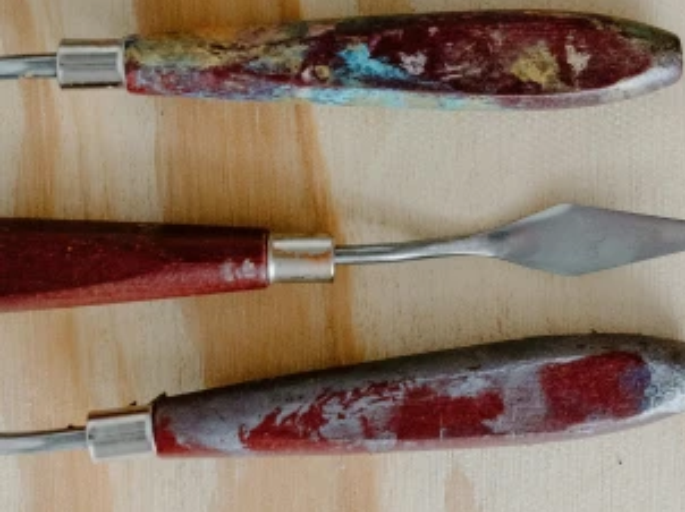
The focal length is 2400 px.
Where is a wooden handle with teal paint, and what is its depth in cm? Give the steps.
Pixel: (416, 60)
Edge pixels: (125, 64), (679, 55)
Apparent size = sqrt((679 - 125)**2 + (64 - 55)**2) = 554 px
Physical size ~ 10.8 cm
Distance from the camera = focal length * physical size / apparent size = 2400 * 10.8 / 554 = 46.8 cm
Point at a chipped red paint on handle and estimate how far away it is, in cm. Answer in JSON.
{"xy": [443, 399], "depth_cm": 47.4}
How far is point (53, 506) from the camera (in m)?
0.49
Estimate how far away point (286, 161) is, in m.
0.49
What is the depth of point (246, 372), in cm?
49.4
